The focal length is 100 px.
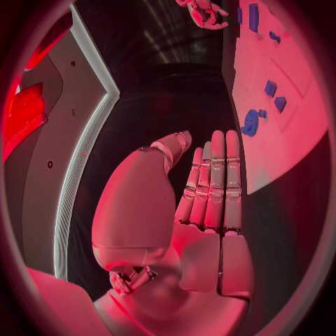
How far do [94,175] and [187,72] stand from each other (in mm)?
1817

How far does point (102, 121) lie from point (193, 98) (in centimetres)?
152.9

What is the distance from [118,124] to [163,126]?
748 mm

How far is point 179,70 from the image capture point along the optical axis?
1194 millimetres

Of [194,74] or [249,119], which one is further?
[194,74]

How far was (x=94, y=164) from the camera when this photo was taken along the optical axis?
112.2 cm

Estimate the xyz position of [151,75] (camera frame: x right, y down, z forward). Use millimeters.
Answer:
(-309, -1291, 1364)

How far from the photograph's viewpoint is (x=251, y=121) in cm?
18.2

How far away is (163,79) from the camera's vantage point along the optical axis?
4.166ft

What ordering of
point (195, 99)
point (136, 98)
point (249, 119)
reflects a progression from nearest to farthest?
point (249, 119), point (195, 99), point (136, 98)

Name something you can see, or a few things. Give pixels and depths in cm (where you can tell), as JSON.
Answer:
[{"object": "board", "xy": [280, 70]}, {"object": "disc", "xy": [250, 122], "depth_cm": 18.7}]

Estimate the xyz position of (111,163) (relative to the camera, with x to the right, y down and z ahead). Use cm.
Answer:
(-67.5, -4.0, 99.9)

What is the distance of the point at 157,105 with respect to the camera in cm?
107.8

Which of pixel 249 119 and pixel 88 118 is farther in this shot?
pixel 88 118

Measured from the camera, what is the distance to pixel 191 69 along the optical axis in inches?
43.97

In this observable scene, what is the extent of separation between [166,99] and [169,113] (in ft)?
0.80

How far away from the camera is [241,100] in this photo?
253mm

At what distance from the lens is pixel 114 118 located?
4.328 ft
